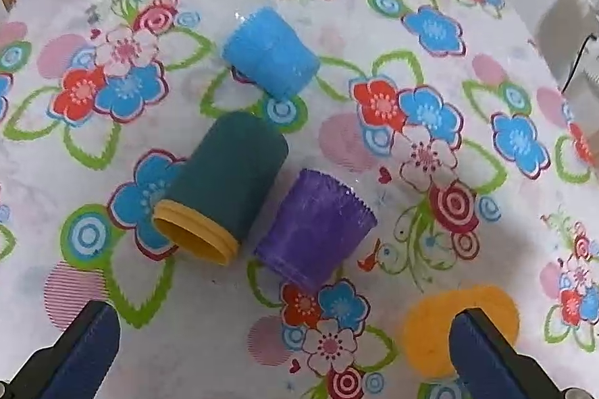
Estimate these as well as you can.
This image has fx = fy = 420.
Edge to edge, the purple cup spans 2.3 inches.
